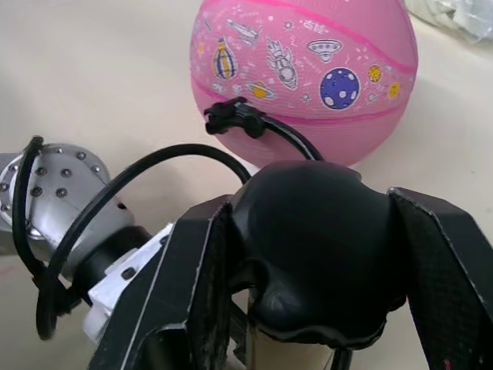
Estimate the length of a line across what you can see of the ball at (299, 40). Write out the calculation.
True span ≈ 16.9 cm
Edge pixels: (202, 3), (413, 85)
Span in pixels = √((413 − 202)² + (85 − 3)²) = 226 px
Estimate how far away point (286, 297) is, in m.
0.073
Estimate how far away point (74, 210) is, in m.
0.215
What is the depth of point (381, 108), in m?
0.281
